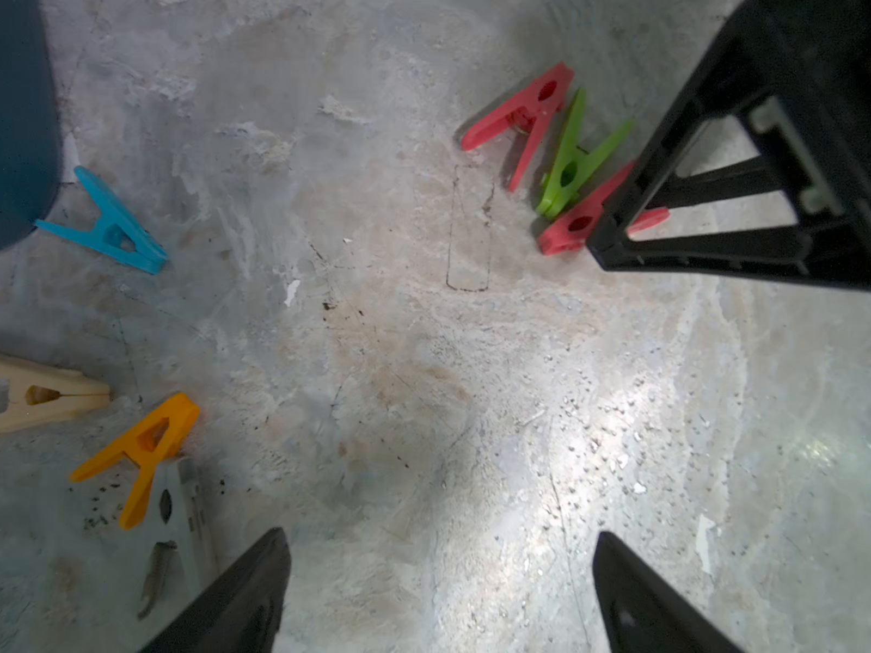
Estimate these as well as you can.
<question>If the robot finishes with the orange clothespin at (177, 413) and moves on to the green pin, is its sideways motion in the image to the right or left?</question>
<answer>right</answer>
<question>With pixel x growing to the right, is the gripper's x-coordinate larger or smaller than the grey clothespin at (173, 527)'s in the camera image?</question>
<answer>larger</answer>
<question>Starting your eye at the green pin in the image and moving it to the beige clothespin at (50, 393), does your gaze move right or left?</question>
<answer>left</answer>
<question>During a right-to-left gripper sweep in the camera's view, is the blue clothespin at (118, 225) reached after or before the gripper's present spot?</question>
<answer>after</answer>
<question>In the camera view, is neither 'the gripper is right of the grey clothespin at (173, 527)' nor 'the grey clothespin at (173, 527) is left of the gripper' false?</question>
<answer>yes</answer>
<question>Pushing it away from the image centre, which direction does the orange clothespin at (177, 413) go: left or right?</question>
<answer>left</answer>
